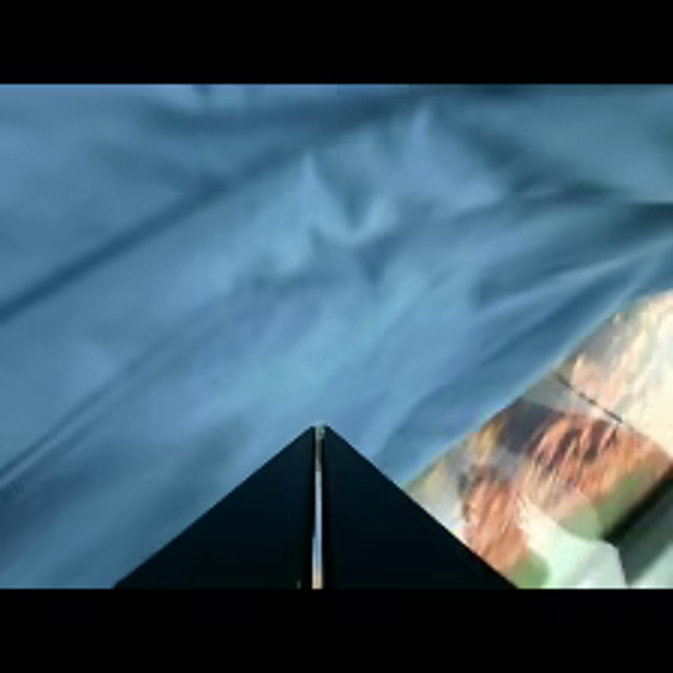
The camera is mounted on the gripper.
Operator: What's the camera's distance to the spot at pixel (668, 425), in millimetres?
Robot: Somewhere near 375 millimetres.
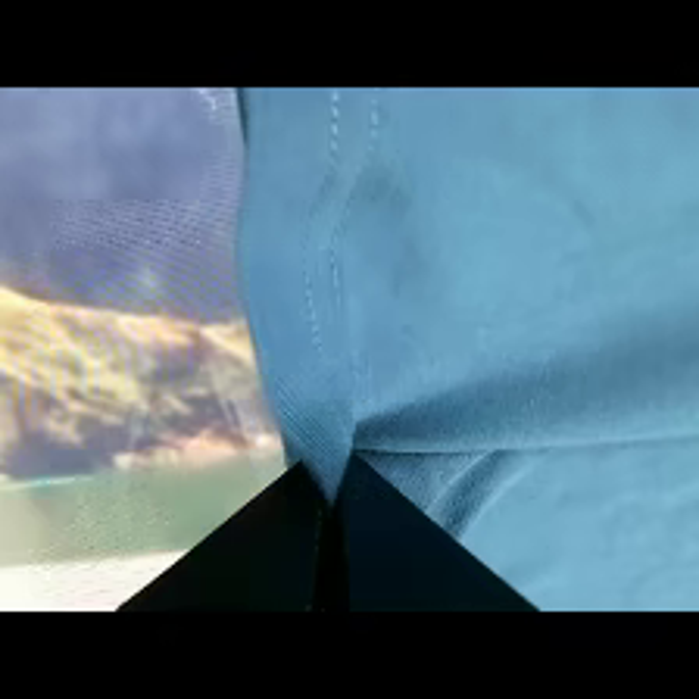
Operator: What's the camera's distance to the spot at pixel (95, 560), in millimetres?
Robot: Somewhere near 208 millimetres.
